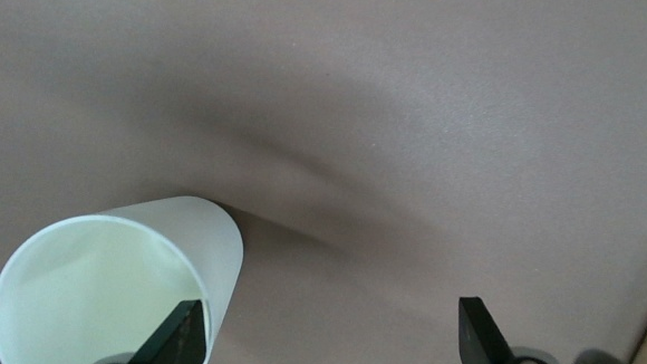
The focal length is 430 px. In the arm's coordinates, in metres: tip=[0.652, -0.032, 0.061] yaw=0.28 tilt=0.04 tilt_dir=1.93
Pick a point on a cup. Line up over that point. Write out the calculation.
Cup: pixel (93, 284)
Spot straight below the gripper: (338, 252)
Offset right in the picture ≈ -0.108 m
Offset up in the picture ≈ -0.002 m
Picture right, in the arm's axes = (cos(yaw), sin(yaw)) = (cos(0.28), sin(0.28)) = (0.961, 0.276)
Picture up, in the arm's axes = (-sin(yaw), cos(yaw)) = (-0.276, 0.961)
Move = offset right × picture right + offset up × picture up = -0.108 × (0.961, 0.276) + (-0.002) × (-0.276, 0.961) = (-0.103, -0.032) m
Goal = tip + move = (0.652, -0.032) + (-0.103, -0.032) = (0.549, -0.064) m
Distance to move = √((-0.103)² + (-0.032)²) = 0.108 m
Lined up to begin with (within 0.02 m)? 0.108 ≥ 0.02, so no
